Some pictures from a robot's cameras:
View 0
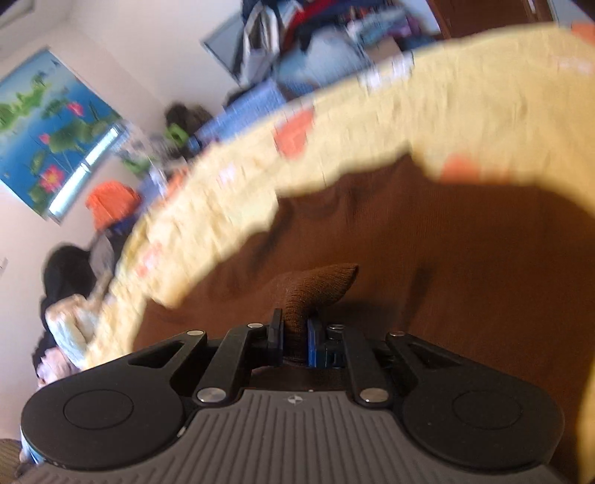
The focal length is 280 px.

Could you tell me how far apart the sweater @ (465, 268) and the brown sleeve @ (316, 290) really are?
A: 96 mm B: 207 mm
A
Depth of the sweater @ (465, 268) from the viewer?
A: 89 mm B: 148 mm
B
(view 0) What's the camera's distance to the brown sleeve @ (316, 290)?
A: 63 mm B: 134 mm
B
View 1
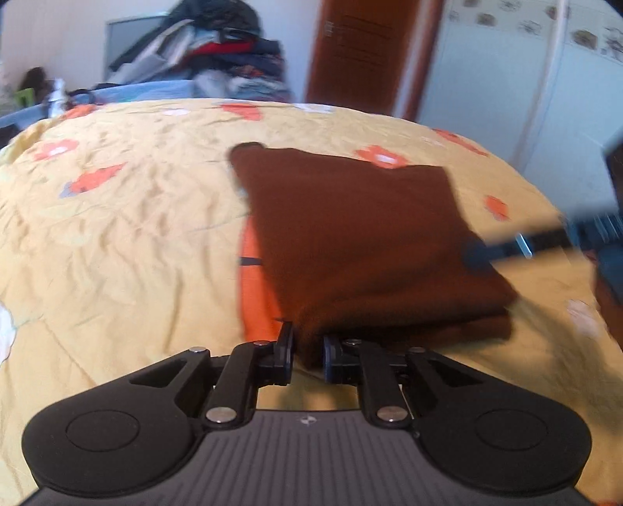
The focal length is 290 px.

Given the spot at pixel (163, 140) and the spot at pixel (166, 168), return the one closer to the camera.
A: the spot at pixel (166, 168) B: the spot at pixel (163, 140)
A
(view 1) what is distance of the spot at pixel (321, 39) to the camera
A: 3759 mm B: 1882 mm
B
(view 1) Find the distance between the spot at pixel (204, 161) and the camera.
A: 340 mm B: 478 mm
A
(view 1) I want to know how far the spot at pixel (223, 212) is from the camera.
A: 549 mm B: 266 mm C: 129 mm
B
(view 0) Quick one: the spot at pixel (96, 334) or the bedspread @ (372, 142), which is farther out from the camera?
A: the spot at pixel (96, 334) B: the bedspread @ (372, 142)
A
